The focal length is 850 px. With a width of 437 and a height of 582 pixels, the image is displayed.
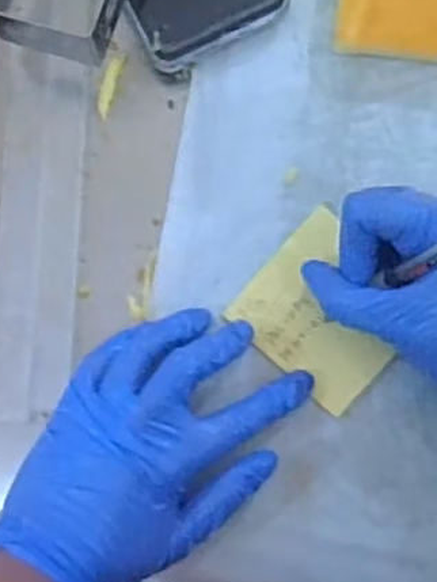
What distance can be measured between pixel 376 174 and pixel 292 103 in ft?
0.185

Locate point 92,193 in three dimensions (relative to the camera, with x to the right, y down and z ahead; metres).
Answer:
(-0.069, -0.054, 0.460)

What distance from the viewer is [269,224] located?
43.7 centimetres

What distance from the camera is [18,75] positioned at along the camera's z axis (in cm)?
44.6

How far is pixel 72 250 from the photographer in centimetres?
45.6

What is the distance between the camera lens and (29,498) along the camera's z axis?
398 millimetres

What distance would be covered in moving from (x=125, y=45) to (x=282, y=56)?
3.32 inches

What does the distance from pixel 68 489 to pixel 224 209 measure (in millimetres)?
161

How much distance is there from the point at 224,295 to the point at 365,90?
12.9cm

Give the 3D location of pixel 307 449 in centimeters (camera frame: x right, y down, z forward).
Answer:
(4.3, 7.8, 43.0)

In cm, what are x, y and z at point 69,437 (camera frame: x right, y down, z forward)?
(-7.1, 6.9, 39.8)

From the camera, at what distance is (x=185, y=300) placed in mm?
441

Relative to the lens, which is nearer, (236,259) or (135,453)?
(135,453)

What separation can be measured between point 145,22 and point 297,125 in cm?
9.6

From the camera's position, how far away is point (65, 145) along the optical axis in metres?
0.453

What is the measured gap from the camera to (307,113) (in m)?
0.443

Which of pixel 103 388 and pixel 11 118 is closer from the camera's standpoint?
pixel 103 388

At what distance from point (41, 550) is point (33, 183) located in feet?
0.620

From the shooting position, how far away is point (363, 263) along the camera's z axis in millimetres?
387

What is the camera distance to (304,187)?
0.439m
